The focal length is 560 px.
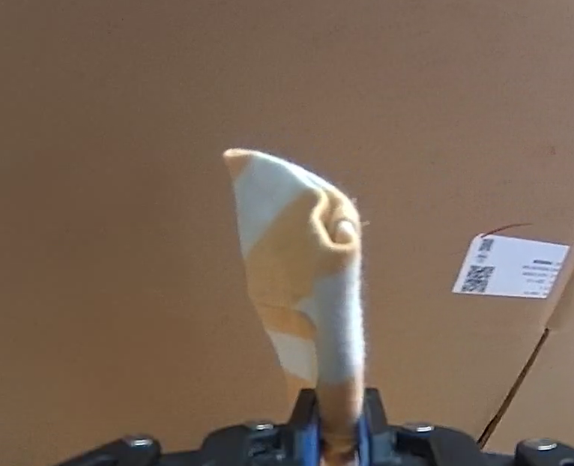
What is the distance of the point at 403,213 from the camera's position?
0.889 ft

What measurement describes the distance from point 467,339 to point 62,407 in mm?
241

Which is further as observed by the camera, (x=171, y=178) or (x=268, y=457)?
(x=171, y=178)

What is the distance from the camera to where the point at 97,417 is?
0.946 feet

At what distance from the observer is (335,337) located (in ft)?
0.38

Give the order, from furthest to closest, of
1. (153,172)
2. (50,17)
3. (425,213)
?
1. (425,213)
2. (153,172)
3. (50,17)

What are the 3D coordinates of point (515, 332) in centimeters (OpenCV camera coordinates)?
(14.7, 6.4, 33.6)

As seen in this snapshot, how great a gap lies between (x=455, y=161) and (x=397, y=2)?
85 mm

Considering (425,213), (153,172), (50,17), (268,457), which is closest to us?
(268,457)

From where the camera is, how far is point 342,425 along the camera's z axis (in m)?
0.12

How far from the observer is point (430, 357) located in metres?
0.33

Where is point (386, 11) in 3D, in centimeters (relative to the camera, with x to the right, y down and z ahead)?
(4.0, -9.5, 22.3)

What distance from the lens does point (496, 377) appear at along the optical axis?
35.4 centimetres

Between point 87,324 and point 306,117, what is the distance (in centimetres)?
14.2

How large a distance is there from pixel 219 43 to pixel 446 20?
10.0cm

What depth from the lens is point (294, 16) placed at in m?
0.22

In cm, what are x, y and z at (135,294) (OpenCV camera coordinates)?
(-7.2, 2.8, 25.6)

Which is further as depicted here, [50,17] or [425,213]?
[425,213]

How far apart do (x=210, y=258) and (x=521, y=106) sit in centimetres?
17.0

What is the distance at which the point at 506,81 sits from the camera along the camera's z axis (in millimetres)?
252

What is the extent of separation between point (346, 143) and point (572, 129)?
0.13 meters

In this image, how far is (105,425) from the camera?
293 mm

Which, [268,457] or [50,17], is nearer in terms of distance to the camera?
[268,457]
